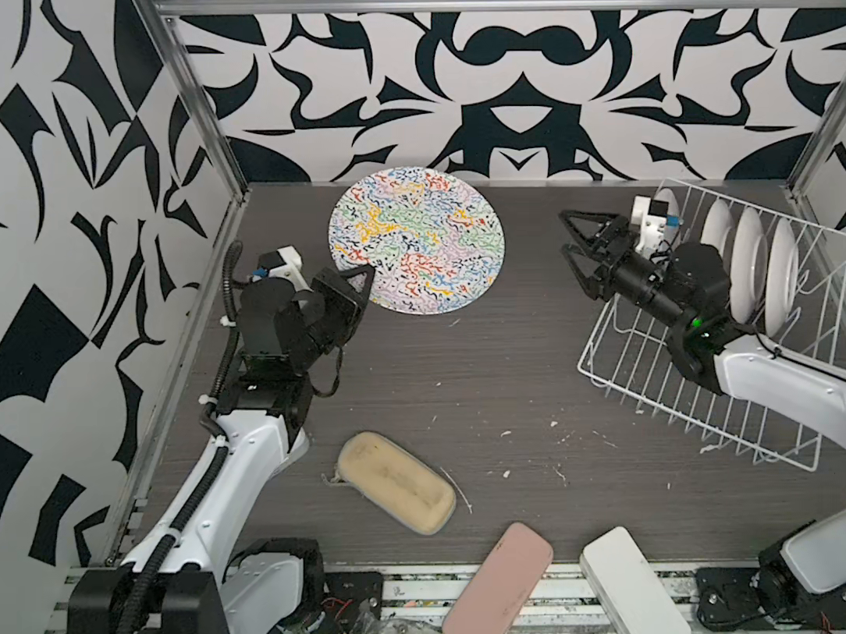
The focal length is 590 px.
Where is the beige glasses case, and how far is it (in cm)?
(397, 481), 81.7 cm
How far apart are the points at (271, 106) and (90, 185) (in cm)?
38.0
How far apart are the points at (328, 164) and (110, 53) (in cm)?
45.0
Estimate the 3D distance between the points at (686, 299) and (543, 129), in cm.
59.0
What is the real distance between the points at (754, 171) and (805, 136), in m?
0.122
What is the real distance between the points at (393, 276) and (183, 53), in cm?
59.2
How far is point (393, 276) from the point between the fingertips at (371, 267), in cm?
3.3
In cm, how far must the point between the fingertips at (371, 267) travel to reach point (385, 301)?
5.6
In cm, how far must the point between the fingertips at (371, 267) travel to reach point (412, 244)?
7.2
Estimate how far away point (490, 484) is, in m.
0.856
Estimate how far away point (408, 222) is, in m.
0.882
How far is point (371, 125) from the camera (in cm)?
116.6
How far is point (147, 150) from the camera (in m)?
0.976
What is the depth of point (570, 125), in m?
1.190
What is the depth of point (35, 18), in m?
0.731
